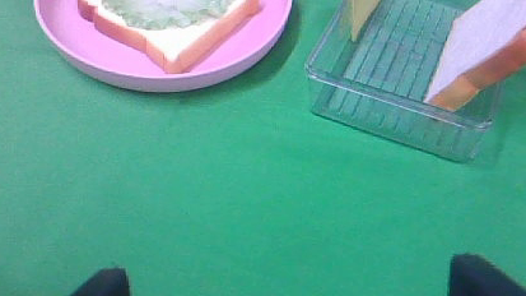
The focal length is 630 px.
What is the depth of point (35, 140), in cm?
44.7
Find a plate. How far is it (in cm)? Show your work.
Location: (98, 55)
Edge pixels: (35, 3), (291, 3)
Size in the image = 291 − 35 = 256 px
Actual size ≈ 20.1 cm
Distance = focal length × actual size / size in the image = 630 × 20.1 / 256 = 49.5 cm
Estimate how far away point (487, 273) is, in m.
0.109
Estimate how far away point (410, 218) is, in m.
0.419
